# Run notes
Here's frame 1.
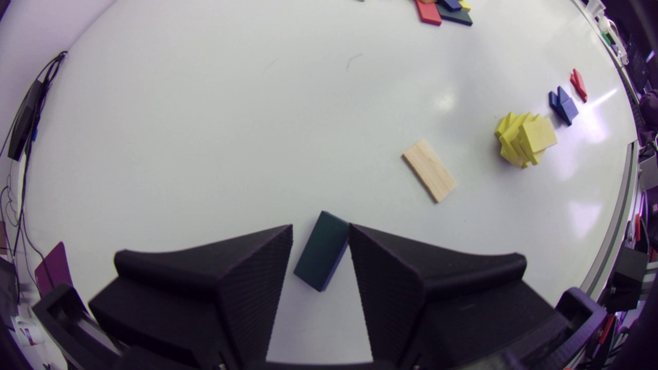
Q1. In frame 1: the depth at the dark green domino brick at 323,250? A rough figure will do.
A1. I'd estimate 129 millimeters.

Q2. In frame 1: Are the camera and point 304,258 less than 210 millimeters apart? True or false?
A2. true

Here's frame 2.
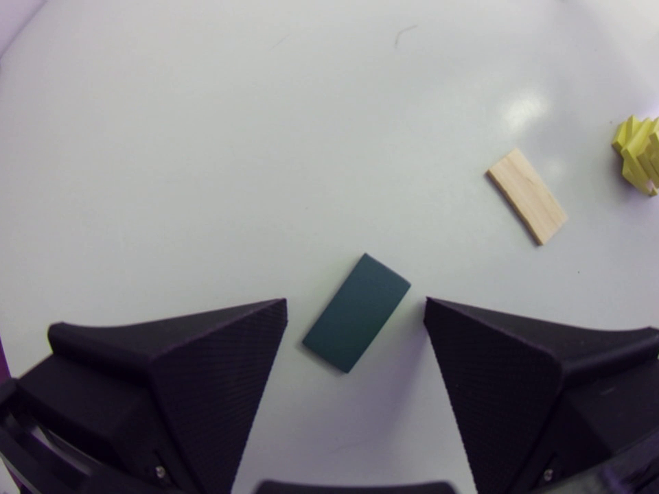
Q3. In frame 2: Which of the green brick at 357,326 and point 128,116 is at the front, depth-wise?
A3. The green brick at 357,326.

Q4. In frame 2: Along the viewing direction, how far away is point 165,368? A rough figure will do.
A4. Point 165,368 sits about 51 millimeters away.

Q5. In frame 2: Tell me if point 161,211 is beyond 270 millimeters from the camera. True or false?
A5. false

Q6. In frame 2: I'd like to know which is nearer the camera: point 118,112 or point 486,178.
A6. Point 486,178 sits closer.

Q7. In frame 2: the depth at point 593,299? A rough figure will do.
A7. The camera is 103 millimeters from point 593,299.

